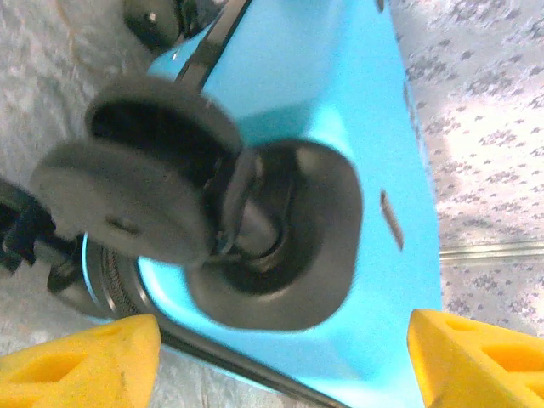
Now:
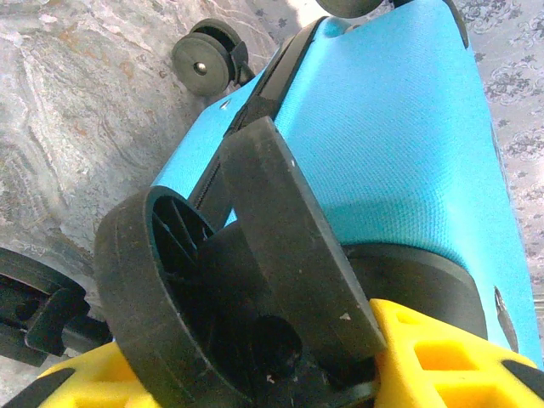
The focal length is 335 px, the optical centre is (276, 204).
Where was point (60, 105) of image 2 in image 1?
out of view
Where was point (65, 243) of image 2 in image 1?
out of view
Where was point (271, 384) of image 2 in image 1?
moved
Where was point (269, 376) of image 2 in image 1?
moved
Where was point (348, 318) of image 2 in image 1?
moved
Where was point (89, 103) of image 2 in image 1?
out of view
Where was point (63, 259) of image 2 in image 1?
out of view
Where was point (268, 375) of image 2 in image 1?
moved
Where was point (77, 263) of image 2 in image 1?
out of view
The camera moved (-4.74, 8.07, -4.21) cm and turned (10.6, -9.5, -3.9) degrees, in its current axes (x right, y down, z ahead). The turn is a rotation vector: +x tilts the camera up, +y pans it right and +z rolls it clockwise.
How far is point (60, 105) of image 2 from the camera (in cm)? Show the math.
Match in image 1: out of view, so can't triangulate
Estimated depth ≈ 23.8 cm
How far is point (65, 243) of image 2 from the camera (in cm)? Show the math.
Match in image 1: out of view, so can't triangulate
Estimated depth ≈ 22.3 cm
